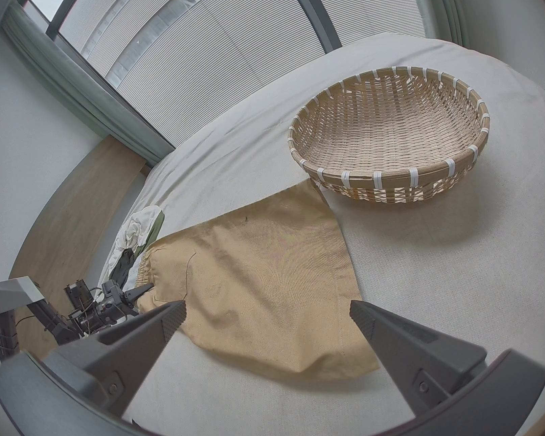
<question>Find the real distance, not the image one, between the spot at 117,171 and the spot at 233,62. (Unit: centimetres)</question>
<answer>Straight line: 108.9 cm.</answer>
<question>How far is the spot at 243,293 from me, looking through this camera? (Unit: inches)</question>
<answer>Roughly 8.8 in from the viewpoint.</answer>
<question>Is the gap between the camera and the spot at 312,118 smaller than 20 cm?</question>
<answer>no</answer>
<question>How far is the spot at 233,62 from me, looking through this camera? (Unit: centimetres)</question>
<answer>Estimated at 86.3 cm.</answer>
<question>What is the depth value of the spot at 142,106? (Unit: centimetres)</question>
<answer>97.2 cm.</answer>
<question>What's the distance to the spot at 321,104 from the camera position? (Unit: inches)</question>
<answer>I'd estimate 11.3 in.</answer>
